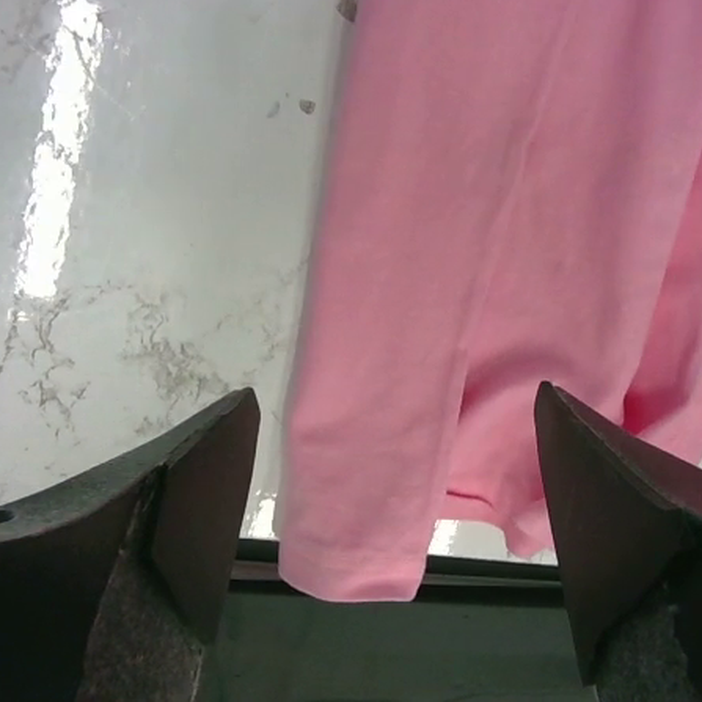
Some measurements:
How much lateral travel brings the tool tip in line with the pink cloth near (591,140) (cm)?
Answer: right 7.8 centimeters
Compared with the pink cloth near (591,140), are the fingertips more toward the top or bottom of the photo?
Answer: bottom
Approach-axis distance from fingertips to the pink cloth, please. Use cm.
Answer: about 13.2 centimeters
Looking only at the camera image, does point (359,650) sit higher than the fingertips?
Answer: no
